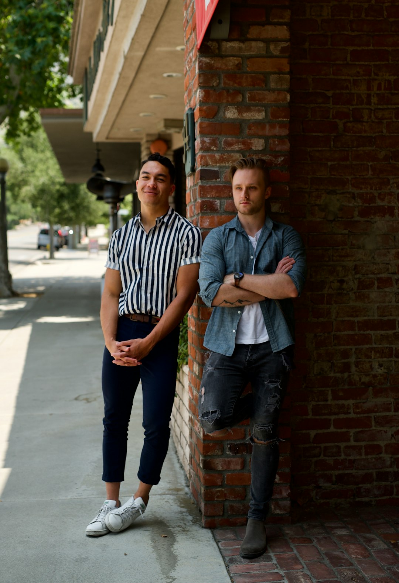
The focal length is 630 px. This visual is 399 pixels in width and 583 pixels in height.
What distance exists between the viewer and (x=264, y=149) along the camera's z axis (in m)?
3.50

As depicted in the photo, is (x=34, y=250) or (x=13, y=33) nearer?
(x=13, y=33)

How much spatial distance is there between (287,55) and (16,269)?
25406 mm

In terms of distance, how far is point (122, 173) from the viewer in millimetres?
19719

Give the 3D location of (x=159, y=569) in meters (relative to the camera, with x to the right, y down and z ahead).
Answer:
(-0.20, 1.34, 3.04)

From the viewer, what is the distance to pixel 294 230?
10.8ft

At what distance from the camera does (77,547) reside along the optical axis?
10.8 feet

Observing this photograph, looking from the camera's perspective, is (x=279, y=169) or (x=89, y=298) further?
(x=89, y=298)

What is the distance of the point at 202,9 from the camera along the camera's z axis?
10.5 ft

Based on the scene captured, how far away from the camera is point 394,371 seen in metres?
3.87

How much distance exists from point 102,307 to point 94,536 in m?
1.25

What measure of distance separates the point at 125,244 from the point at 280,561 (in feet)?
6.02

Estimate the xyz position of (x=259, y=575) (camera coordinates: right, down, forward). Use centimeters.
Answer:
(28, 133, 296)

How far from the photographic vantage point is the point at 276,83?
3.49 meters

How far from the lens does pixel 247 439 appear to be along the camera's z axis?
3541mm

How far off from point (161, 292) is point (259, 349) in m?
0.63

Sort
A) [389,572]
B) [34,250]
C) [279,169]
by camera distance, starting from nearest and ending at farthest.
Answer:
[389,572]
[279,169]
[34,250]

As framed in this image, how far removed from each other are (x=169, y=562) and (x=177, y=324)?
1.20 meters

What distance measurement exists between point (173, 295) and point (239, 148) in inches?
35.1

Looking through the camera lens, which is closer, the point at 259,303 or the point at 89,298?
the point at 259,303

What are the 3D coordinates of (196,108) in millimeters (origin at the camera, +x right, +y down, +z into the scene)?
(-18, -1038, 3562)

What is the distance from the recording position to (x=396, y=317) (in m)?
3.87

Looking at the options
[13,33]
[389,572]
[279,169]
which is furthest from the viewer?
[13,33]
